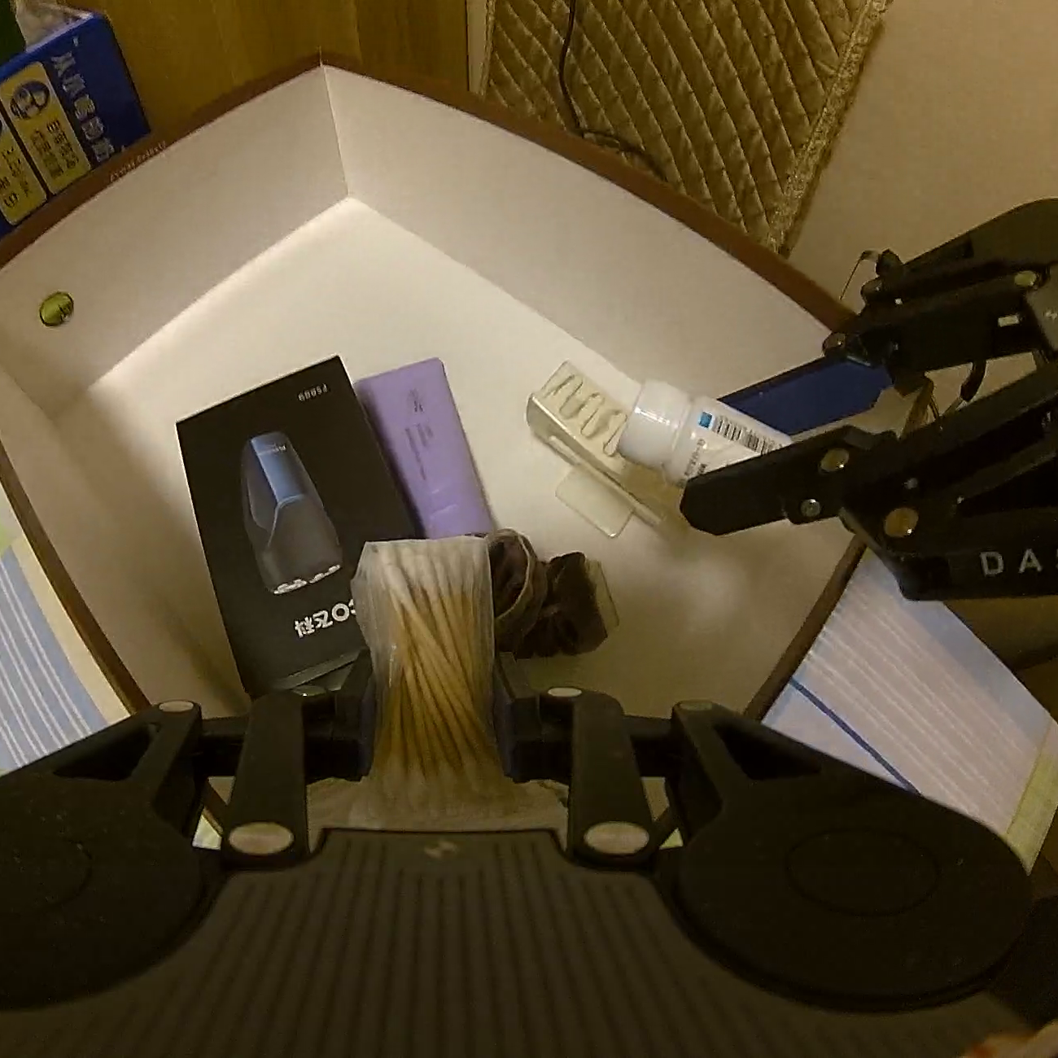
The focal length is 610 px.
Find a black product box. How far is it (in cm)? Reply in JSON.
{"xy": [290, 483], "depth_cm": 23.0}
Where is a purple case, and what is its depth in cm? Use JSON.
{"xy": [408, 402], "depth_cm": 28.0}
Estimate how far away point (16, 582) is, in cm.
26.8
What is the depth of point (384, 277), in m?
0.33
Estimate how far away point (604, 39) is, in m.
0.48
